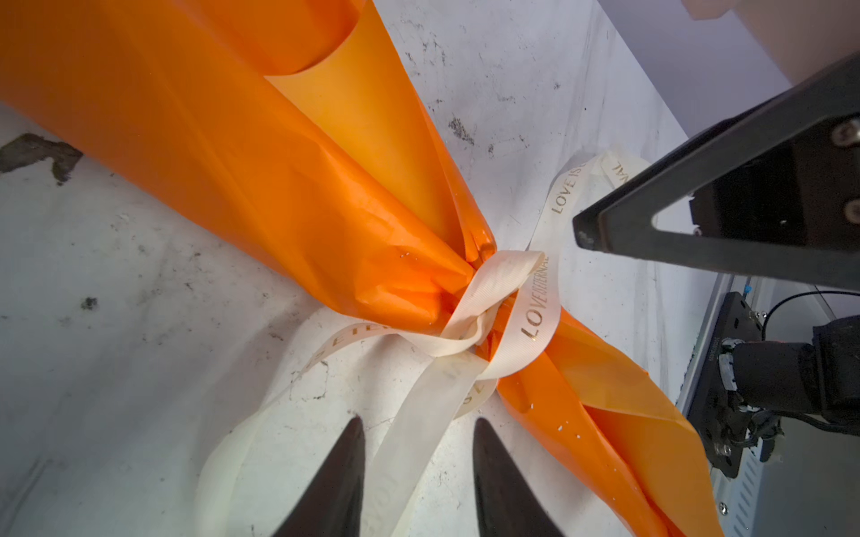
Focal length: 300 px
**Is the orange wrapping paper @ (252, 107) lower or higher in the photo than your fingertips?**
higher

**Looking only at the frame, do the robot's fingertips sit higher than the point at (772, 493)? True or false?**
true

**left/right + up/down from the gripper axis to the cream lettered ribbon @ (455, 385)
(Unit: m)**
right 0.019 meters / down 0.037 meters

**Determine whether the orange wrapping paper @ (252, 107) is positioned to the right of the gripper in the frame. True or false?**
false

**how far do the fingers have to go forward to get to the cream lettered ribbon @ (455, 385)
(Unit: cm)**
5.4 centimeters

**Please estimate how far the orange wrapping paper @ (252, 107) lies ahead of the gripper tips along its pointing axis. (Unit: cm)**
6.1 centimeters

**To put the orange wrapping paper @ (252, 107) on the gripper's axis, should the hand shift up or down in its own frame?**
up

